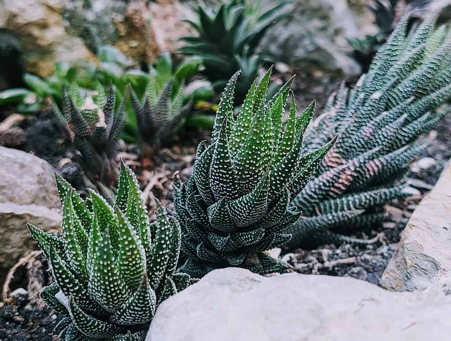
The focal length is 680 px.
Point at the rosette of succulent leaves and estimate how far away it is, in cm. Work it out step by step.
Position in the image: (246, 182)
Edge pixels: (201, 274), (289, 81)
Span in the image = sqrt((289 - 201)^2 + (274 - 81)^2) = 212 px
True span: about 12.0 cm
Depth = focal length * true span / span in the image = 680 * 12.0 / 212 = 38.5 cm
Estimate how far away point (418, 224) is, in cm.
40.3
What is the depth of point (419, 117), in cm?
47.6
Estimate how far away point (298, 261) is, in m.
0.453
